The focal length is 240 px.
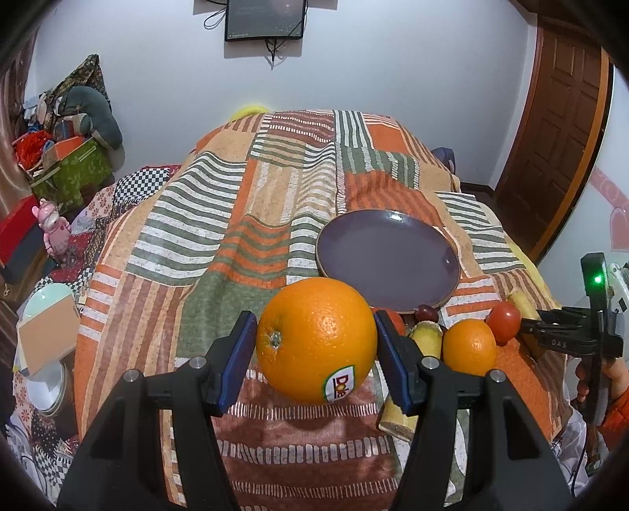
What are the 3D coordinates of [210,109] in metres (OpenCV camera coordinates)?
(-0.589, -0.810, 1.089)

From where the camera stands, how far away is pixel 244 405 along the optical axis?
0.552 feet

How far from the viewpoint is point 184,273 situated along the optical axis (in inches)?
11.01

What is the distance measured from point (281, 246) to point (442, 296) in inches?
8.29

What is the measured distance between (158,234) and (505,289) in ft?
1.680

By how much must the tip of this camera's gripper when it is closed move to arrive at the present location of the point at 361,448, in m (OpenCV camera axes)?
(0.036, 0.115, 0.008)

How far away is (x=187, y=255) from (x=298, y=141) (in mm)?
379

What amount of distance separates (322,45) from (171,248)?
131.5cm

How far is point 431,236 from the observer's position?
1.093 feet

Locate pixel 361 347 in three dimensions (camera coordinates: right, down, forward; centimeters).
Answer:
(1.9, 3.8, 9.1)

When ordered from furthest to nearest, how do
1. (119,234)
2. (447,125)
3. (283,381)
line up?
(447,125), (119,234), (283,381)

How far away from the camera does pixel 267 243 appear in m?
0.330

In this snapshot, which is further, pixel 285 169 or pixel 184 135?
pixel 184 135

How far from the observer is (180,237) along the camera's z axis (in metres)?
0.302

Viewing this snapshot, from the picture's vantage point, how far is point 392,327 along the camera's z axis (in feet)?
0.319

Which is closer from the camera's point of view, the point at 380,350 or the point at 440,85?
the point at 380,350

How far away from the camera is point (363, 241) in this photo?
1.080ft

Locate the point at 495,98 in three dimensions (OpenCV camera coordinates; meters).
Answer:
(1.420, -1.224, 1.203)

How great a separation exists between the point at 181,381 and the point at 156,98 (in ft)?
5.012

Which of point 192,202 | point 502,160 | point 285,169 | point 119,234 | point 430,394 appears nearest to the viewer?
point 430,394

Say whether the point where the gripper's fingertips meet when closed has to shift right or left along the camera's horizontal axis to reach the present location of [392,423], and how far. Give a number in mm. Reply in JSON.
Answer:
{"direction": "right", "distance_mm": 57}

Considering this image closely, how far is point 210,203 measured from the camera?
364 millimetres

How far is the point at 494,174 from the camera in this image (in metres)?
1.741

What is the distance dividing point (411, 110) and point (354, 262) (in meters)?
1.490

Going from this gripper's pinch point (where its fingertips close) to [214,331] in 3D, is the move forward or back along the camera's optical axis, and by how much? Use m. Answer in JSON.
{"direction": "forward", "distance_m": 0.077}

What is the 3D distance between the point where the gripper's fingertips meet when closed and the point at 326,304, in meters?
0.036

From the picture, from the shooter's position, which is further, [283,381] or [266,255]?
[266,255]
